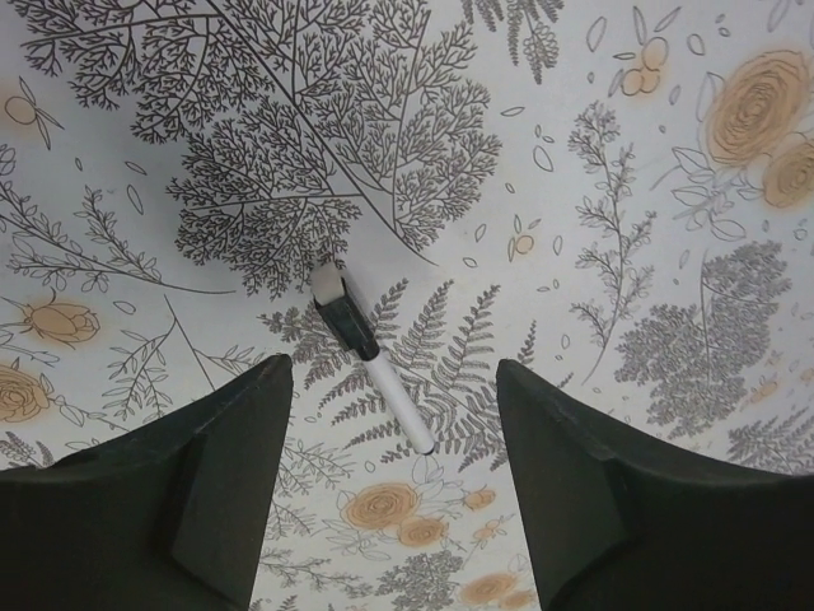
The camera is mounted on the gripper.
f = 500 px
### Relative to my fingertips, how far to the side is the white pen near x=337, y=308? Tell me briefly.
Approximately 0.019 m left.

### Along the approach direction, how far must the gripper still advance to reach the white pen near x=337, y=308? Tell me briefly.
Around 0.025 m forward.

